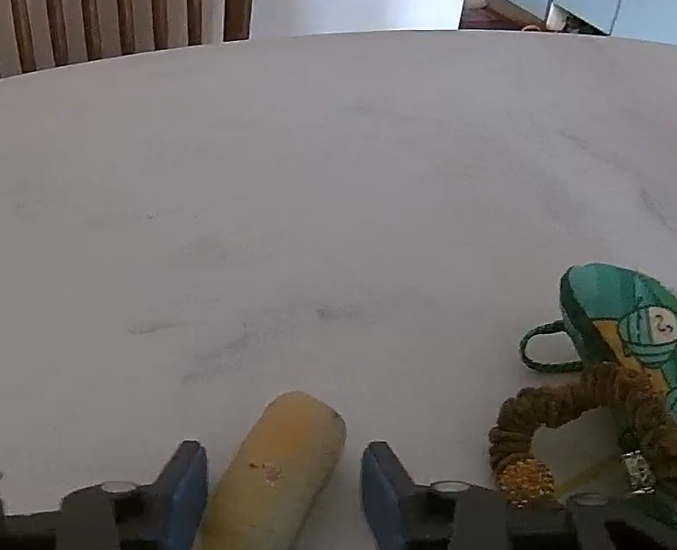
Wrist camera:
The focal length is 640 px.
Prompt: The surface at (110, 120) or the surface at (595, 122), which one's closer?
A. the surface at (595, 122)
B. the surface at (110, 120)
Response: B. the surface at (110, 120)

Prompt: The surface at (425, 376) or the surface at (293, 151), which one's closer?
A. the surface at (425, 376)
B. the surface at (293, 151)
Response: A. the surface at (425, 376)

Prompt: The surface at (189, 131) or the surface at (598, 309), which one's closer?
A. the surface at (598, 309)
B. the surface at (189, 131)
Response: A. the surface at (598, 309)

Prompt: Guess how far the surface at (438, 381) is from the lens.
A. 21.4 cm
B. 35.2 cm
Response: A. 21.4 cm

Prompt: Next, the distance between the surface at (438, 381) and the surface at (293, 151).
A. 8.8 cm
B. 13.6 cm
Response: B. 13.6 cm

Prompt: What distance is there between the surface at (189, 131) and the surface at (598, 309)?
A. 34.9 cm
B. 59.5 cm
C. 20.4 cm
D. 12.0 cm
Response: C. 20.4 cm

